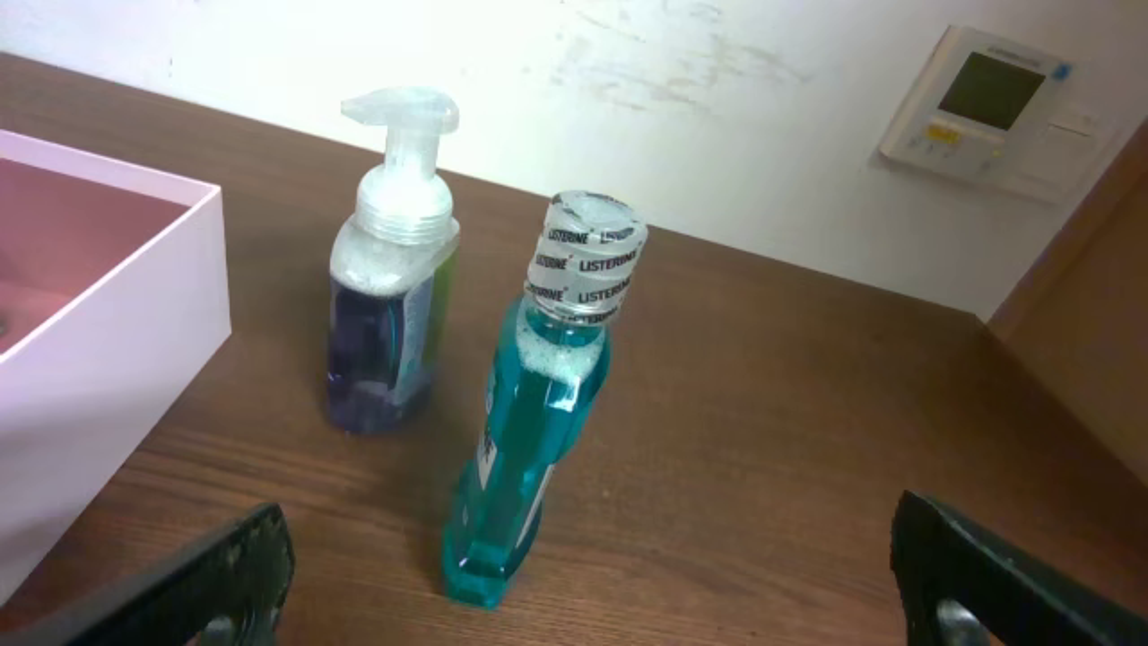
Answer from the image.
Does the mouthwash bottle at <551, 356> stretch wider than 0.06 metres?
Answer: No.
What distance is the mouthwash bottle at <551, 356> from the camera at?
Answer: 17.9 centimetres.
